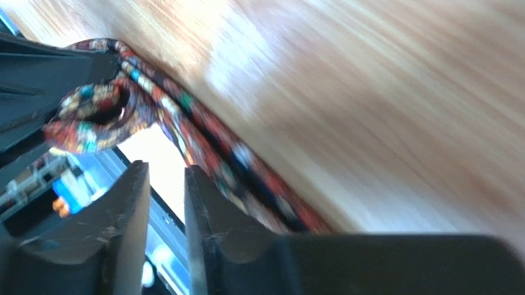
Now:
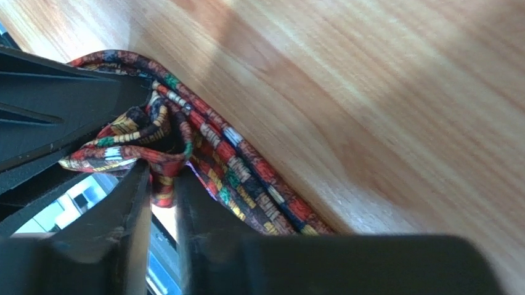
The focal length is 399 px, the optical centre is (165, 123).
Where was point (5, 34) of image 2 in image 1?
[18, 32]
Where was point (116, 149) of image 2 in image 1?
moved
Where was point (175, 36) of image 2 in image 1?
out of view
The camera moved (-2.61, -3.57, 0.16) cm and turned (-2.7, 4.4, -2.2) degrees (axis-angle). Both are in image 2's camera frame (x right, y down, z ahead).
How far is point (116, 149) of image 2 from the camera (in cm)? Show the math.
Match in image 1: it moved, so can't triangulate
Depth by eye ≈ 13.5 cm
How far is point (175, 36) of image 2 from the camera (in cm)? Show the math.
Match in image 1: out of view, so can't triangulate
Depth by eye ≈ 12.4 cm
